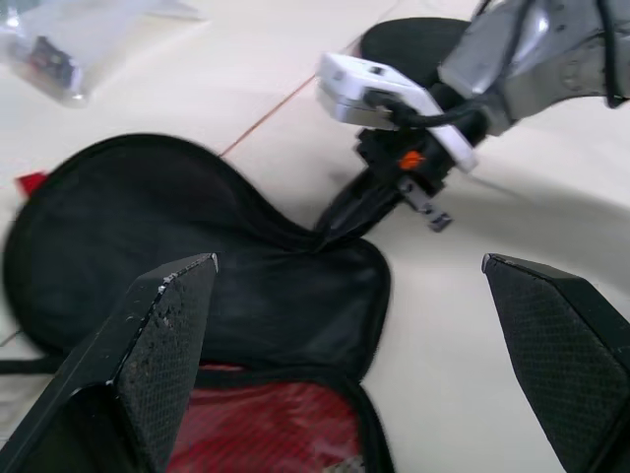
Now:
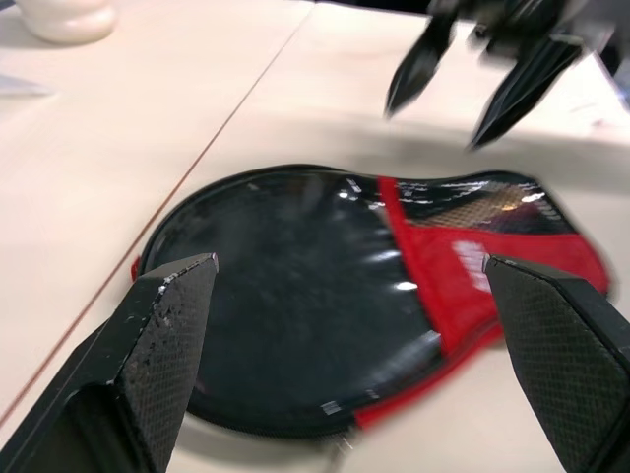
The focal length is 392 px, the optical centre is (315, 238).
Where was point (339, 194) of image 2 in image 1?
hidden
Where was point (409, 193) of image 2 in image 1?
hidden
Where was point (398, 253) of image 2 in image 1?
hidden
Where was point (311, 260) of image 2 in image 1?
hidden
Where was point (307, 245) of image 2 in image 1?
hidden
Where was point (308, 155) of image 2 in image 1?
hidden
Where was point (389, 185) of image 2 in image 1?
hidden
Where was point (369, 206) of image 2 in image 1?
hidden
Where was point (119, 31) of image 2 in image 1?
out of view
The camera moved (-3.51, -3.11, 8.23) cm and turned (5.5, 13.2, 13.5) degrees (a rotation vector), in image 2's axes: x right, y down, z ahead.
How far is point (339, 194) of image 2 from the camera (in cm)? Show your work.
Match in image 1: hidden, so can't triangulate
Depth by eye ≈ 27.6 cm
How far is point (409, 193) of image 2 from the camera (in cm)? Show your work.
Match in image 1: hidden, so can't triangulate
Depth by eye ≈ 27.9 cm
